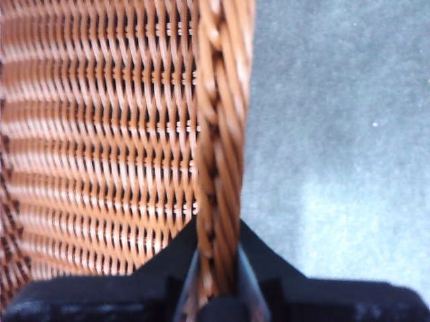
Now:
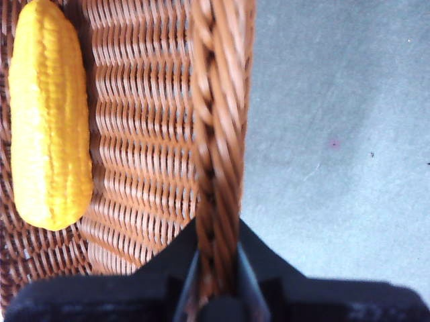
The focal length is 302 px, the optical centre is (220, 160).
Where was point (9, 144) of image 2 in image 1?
out of view
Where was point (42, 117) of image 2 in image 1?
out of view
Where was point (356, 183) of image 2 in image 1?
out of view
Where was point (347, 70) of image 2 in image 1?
[267, 192]
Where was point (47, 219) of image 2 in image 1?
out of view
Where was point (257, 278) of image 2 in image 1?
on the gripper
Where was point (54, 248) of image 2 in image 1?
out of view
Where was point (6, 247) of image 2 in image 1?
out of view
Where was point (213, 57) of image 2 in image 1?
moved
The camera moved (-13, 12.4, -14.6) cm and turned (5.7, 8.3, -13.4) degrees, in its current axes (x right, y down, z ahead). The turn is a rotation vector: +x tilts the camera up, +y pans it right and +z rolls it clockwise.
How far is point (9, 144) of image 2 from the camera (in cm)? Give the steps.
Same point in image 1: out of view, so can't triangulate
Estimated depth ≈ 22.3 cm
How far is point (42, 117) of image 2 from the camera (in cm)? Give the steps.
Same point in image 1: out of view, so can't triangulate
Estimated depth ≈ 17.9 cm
